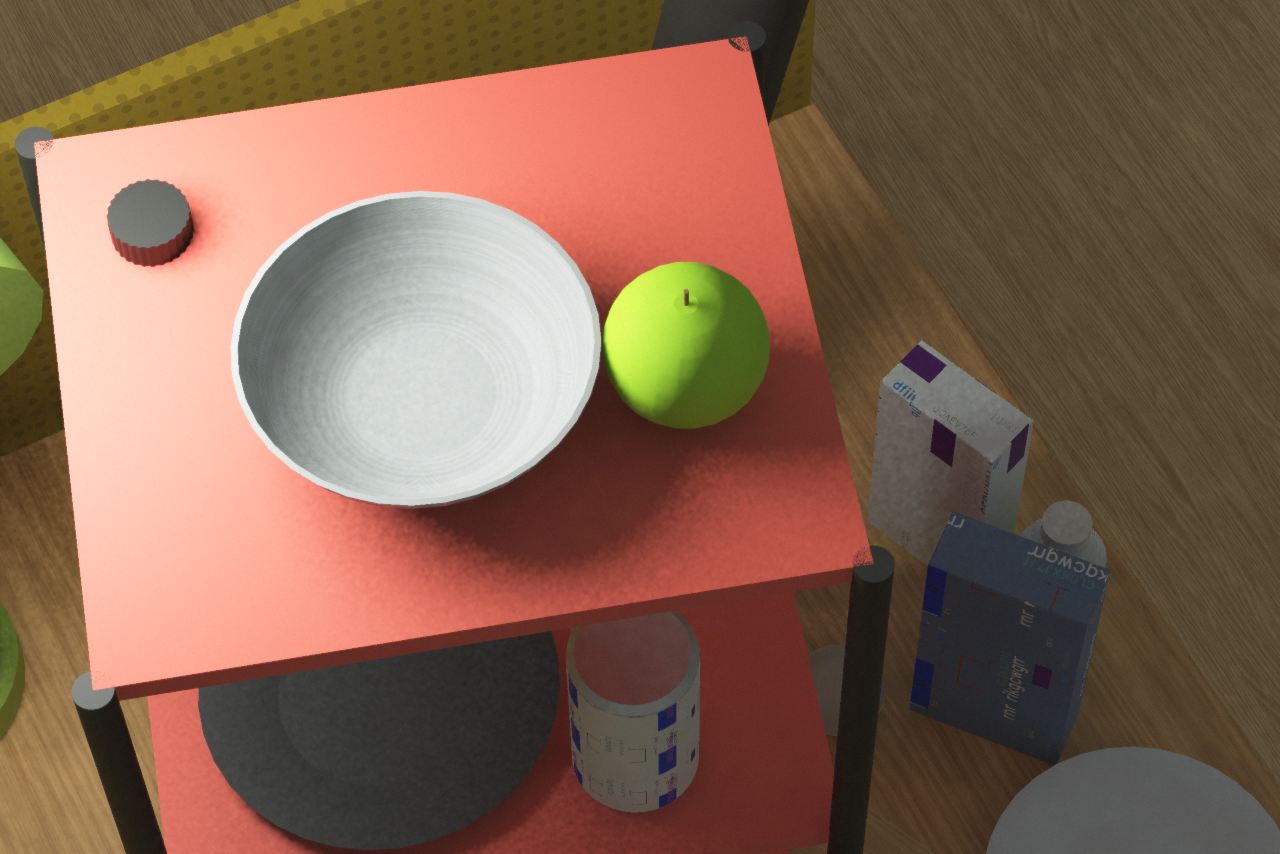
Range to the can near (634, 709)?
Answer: It's 1.69 meters away.
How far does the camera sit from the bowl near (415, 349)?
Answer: Looks like 1.59 meters.
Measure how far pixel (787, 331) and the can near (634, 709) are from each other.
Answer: They're about 0.21 meters apart.
